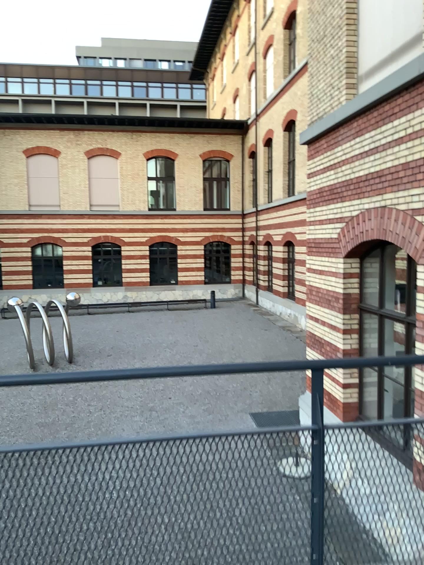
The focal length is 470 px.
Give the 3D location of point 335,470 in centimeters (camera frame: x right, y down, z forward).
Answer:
(41, 63, 152)

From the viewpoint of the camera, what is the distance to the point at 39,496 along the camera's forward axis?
1.39 meters

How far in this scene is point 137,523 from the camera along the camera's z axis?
144 cm

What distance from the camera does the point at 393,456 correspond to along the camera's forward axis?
5.06 feet

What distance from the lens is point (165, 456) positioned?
4.72 feet

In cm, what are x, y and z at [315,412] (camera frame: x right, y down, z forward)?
(33, 44, 149)

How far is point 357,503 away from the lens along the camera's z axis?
60.7 inches

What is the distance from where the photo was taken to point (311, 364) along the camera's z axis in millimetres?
1465

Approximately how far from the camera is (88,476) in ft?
4.60

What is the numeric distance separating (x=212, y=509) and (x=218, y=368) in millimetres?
495

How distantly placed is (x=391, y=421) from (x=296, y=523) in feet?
1.49

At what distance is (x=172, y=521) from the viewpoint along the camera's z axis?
1454mm

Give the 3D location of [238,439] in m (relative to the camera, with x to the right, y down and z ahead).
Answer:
(0.09, 0.51, 1.47)

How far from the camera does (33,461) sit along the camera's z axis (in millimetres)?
1381
